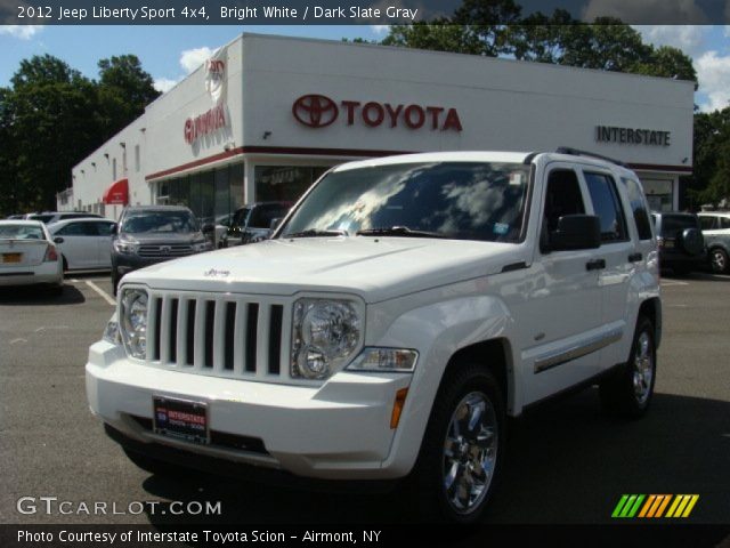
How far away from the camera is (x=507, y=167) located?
15.3 feet

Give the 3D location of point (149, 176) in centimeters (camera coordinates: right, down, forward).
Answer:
(-1065, -483, 3662)

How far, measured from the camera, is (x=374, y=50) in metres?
23.7

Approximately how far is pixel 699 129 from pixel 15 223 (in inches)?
2533

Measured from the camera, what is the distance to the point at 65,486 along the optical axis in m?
4.23

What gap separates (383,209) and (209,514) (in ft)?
6.80

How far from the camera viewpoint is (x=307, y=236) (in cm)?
483

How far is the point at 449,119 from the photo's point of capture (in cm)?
2495

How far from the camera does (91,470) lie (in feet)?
14.8

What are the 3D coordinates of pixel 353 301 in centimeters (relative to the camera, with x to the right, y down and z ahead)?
(-5, 12, 320)

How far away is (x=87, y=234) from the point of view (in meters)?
18.7

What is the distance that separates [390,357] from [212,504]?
1587 millimetres

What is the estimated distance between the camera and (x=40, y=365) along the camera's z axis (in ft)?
25.2

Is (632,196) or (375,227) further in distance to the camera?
(632,196)

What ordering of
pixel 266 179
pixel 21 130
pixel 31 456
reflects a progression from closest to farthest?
pixel 31 456 → pixel 266 179 → pixel 21 130

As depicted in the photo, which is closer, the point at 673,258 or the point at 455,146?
the point at 673,258

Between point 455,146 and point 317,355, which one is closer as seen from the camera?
point 317,355

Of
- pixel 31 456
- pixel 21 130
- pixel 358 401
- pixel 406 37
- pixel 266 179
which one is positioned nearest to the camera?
pixel 358 401

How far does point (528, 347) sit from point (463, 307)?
2.50 feet

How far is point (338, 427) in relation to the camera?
9.90ft

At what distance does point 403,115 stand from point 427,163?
1987cm

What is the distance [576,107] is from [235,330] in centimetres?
2654

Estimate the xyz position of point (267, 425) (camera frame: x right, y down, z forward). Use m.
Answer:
(-0.41, 0.63, 3.08)
